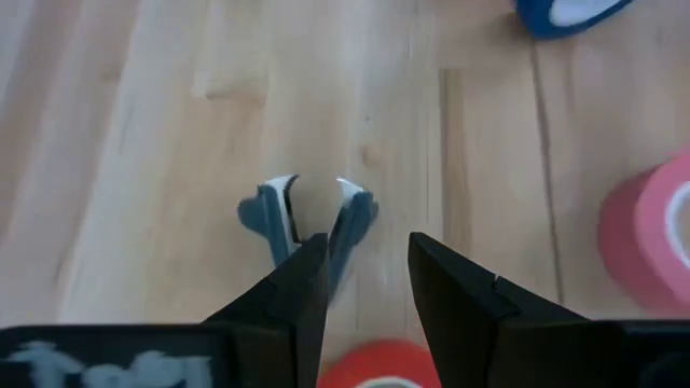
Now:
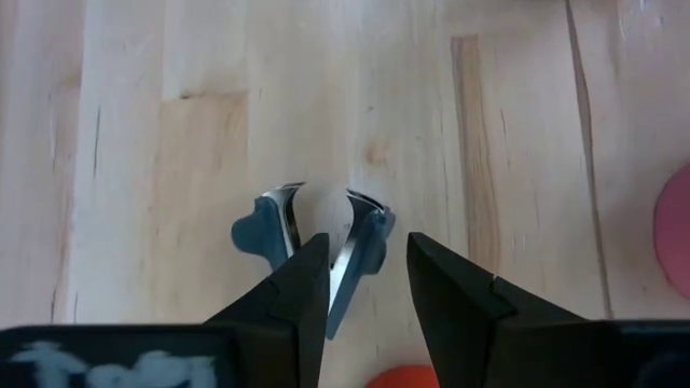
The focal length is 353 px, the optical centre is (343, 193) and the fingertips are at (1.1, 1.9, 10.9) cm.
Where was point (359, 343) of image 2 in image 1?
[342, 312]
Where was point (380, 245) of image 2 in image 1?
[367, 222]
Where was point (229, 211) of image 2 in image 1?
[236, 192]
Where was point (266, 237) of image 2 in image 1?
[266, 218]
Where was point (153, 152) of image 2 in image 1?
[176, 140]
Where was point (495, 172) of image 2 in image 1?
[469, 179]
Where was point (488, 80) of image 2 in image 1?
[468, 106]
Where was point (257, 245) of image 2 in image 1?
[257, 224]
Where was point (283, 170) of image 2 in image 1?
[286, 162]
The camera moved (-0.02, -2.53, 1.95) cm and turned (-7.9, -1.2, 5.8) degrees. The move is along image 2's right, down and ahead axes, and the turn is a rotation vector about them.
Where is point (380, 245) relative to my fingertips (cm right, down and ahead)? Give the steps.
In image 1: (367, 222)
Lens distortion: small
With the camera's turn undone = (367, 222) rotated by (7.9, 1.2, -5.8) degrees = (375, 170)
Disparity in y = 170 - 245 = -75 px
Pixels from centre = 170 - 193 = -23 px
Depth = (focal length · move down - pixels from centre · move ahead) / disparity = (353 · (-2.53) - (-23) · 1.95) / (-75) = (-893.09 - (-44.85)) / (-75) = -848.24 / (-75) = 11.3 cm
Right of the camera = (x - centre x) · depth / focal length = (380 - 343) · 11.3 / 353 = 1.2 cm
Down from the camera = (y - centre y) · depth / focal length = (245 - 193) · 11.3 / 353 = 1.7 cm
From the fingertips = (right, down, depth) - fingertips = (1.2, 1.7, 11.3) - (1.1, 1.9, 10.9) = (0.1, -0.2, 0.4) cm
Between the fingers? yes
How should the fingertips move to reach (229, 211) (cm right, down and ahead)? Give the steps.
In image 1: (236, 192)
Lens distortion: small
With the camera's turn undone = (236, 192) rotated by (7.9, 1.2, -5.8) degrees = (241, 154)
Disparity in y = 154 - 211 = -57 px
Pixels from centre = 154 - 193 = -39 px
Depth = (focal length · move down - pixels from centre · move ahead) / disparity = (353 · (-2.53) - (-39) · 1.95) / (-57) = (-893.09 - (-76.05)) / (-57) = -817.04 / (-57) = 14.3 cm
Right of the camera = (x - centre x) · depth / focal length = (229 - 343) · 14.3 / 353 = -4.6 cm
Down from the camera = (y - centre y) · depth / focal length = (211 - 193) · 14.3 / 353 = 0.7 cm
From the fingertips = (right, down, depth) - fingertips = (-4.6, 0.7, 14.3) - (1.1, 1.9, 10.9) = (-5.7, -1.2, 3.4) cm
Between the fingers? no
